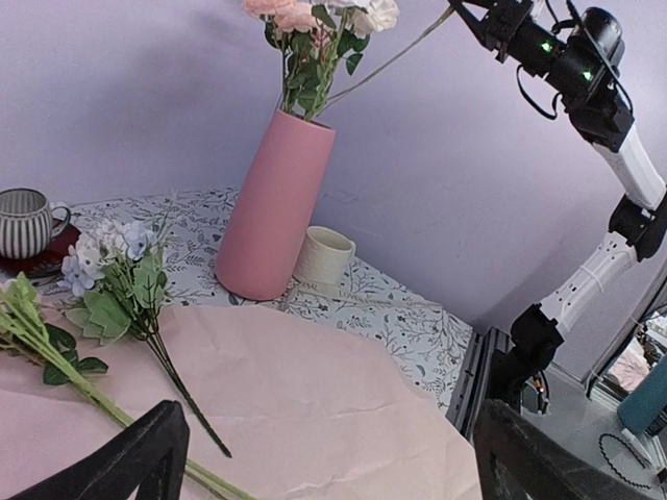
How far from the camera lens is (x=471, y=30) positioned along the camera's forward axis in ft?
1.126

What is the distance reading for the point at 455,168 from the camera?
74.7 cm

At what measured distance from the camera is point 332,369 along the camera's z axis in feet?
1.472

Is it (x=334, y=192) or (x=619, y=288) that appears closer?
(x=619, y=288)

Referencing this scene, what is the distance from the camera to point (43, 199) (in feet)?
1.236

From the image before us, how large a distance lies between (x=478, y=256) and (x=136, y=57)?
31.82 inches

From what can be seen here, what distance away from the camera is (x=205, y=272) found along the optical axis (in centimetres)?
54.5

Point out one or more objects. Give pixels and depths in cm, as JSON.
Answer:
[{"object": "striped cup", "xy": [23, 221], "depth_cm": 32.9}, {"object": "cream mug", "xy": [325, 255], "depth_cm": 60.2}]

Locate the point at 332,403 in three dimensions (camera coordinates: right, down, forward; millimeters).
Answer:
(3, 189, 396)

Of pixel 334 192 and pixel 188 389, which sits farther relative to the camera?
pixel 334 192

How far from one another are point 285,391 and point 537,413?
1.484ft

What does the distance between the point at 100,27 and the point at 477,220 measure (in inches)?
32.61

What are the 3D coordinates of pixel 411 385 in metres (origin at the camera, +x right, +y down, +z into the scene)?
(0.115, 0.200, 0.469)

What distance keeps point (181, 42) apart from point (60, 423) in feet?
2.105

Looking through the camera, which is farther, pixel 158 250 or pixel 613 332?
pixel 613 332

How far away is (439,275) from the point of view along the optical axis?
0.811m

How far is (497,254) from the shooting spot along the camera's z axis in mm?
737

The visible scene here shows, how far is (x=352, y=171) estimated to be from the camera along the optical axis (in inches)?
34.24
